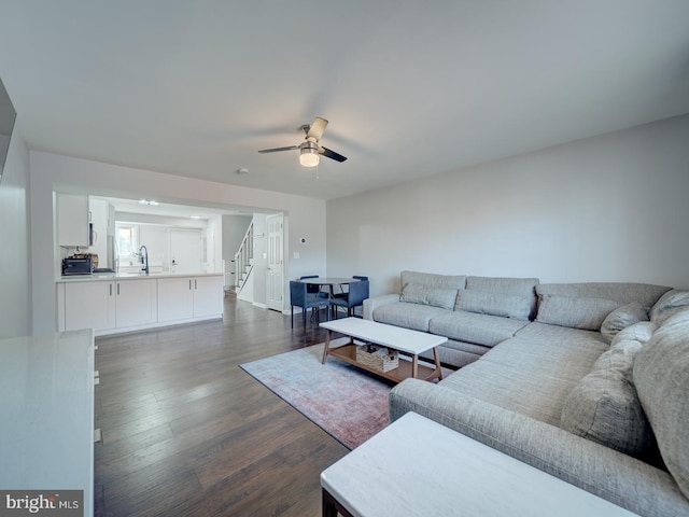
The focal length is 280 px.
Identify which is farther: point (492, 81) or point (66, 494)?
point (492, 81)

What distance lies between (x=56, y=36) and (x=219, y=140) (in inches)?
57.1

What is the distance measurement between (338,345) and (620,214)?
3518 mm

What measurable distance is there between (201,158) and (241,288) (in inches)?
199

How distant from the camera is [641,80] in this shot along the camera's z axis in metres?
2.09

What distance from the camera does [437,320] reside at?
3.27 m

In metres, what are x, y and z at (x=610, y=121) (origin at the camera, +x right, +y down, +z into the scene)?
(2.62, -1.35, 2.72)

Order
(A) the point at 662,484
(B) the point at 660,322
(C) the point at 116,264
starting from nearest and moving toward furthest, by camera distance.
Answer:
1. (A) the point at 662,484
2. (B) the point at 660,322
3. (C) the point at 116,264

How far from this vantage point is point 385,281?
520 cm

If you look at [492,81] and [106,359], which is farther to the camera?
[106,359]

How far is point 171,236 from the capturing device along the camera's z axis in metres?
8.94

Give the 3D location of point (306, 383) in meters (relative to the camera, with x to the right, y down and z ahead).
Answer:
(-0.37, 1.22, 2.69)

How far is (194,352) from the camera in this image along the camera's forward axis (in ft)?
11.7

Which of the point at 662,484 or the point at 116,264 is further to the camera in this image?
the point at 116,264

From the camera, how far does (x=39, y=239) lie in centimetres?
337

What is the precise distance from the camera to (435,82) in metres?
2.06

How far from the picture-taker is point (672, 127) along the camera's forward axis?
105 inches

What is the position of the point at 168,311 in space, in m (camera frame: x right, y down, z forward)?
(-3.09, 0.94, 4.86)

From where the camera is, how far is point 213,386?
8.73 ft

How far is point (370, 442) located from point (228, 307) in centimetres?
649

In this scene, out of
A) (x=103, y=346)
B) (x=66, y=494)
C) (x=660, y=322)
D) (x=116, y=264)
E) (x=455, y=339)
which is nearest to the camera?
(x=66, y=494)

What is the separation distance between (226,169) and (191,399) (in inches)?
118

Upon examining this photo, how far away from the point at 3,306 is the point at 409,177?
4825 mm
